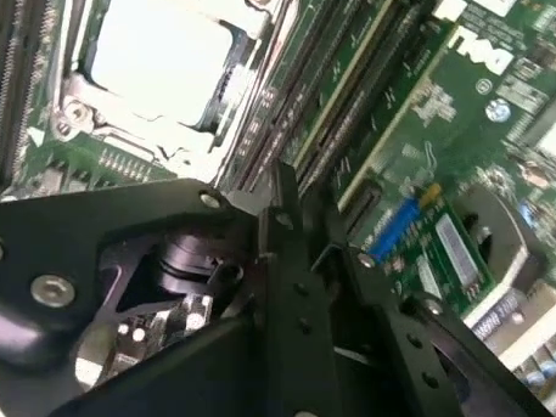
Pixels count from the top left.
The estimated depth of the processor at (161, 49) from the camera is 17.0 cm.
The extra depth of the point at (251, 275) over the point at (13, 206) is 2.6 cm.
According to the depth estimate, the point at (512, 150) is 19.1 cm from the camera.
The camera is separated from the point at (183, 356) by 7.4 cm.
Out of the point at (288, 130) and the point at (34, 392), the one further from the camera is the point at (288, 130).
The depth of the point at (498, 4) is 16.6 cm.
